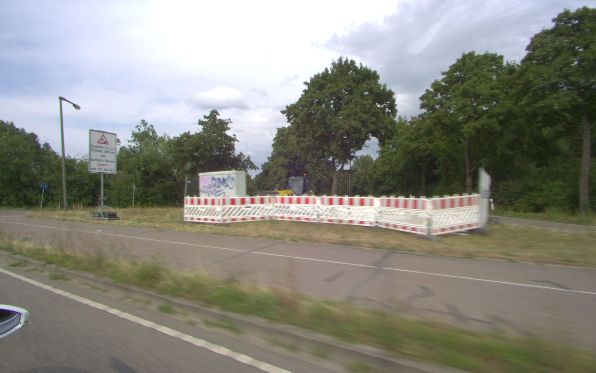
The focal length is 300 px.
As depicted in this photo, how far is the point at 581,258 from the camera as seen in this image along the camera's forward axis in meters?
5.97

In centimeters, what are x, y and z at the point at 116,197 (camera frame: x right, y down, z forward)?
(-2014, 61, 3381)

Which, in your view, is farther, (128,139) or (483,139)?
(128,139)

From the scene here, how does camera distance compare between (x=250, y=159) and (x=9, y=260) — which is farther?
(x=250, y=159)

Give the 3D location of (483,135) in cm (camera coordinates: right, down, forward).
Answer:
(1579, -459, 2596)

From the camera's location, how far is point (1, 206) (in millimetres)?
34461

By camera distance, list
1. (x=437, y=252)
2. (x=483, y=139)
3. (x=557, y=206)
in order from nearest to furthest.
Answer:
(x=437, y=252) < (x=557, y=206) < (x=483, y=139)

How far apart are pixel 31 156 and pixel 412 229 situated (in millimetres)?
42968

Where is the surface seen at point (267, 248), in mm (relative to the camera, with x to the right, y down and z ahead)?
(-758, 1314, 7419)

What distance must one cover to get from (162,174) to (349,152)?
23.6 m

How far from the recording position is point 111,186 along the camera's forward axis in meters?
34.6

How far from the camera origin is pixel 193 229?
10598 mm

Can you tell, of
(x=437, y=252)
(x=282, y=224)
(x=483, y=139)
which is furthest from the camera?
(x=483, y=139)

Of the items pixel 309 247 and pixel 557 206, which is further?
pixel 557 206

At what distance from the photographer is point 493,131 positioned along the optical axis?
25.3 m

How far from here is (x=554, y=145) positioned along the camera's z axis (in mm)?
24259

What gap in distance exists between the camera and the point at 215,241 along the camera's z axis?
8499 mm

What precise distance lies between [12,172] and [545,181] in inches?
1967

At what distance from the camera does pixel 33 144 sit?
37.4 meters

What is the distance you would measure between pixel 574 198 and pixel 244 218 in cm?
2059

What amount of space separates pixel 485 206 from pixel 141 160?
37.4 metres

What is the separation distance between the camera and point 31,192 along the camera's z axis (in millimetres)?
34567

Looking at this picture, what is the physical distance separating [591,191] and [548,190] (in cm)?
197
